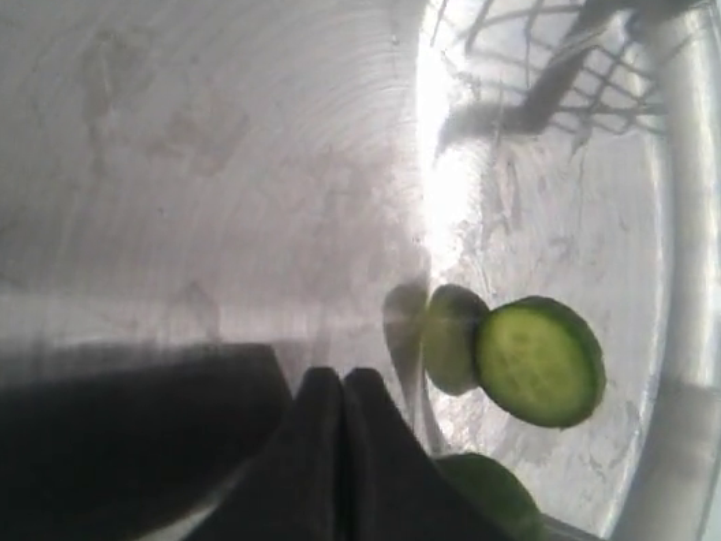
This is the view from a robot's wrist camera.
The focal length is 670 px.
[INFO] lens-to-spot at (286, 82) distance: 120 mm.
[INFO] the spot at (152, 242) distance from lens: 104 mm.
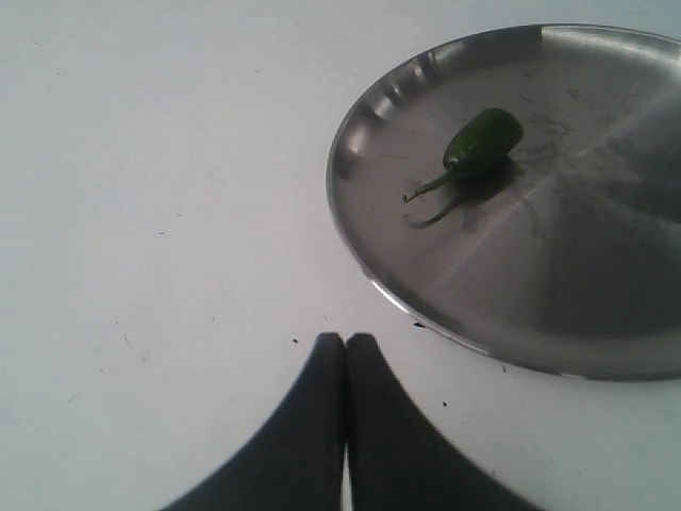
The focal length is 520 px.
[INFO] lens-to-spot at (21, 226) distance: 326 mm.
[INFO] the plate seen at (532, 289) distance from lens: 246 mm.
